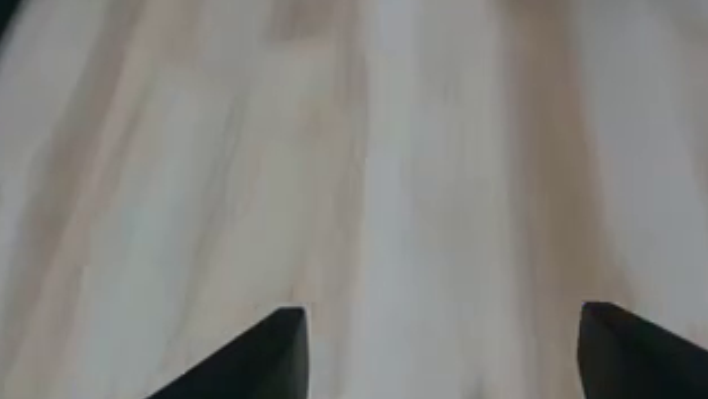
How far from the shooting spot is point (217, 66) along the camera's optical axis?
0.429 metres

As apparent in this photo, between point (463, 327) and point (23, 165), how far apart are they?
0.267 m

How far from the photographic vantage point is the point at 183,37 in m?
0.452

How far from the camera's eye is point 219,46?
43.9 centimetres

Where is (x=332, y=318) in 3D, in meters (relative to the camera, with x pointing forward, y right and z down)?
(0.314, -0.009, 0.051)

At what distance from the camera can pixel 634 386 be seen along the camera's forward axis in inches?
3.33

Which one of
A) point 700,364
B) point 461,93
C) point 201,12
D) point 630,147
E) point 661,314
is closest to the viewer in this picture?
point 700,364

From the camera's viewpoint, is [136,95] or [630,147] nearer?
[630,147]

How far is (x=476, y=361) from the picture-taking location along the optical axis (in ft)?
0.947

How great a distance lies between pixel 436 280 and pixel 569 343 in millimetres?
61

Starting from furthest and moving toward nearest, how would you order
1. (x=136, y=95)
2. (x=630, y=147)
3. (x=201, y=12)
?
(x=201, y=12), (x=136, y=95), (x=630, y=147)

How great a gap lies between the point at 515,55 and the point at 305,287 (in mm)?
167

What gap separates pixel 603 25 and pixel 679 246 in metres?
0.139

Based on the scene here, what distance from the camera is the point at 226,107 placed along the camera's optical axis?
1.334 feet

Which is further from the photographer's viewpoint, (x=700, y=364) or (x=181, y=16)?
(x=181, y=16)

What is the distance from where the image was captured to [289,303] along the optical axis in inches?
12.70

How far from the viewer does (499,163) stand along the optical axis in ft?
1.130

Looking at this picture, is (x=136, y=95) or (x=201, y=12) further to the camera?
(x=201, y=12)

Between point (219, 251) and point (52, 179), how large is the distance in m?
0.120

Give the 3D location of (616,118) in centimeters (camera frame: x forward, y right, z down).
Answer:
(34.5, 12.5, -3.9)

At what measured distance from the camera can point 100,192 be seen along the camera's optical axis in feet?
1.270

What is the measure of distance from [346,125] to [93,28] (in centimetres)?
20.4

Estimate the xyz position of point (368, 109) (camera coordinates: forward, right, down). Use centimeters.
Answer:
(38.3, 0.8, -4.7)
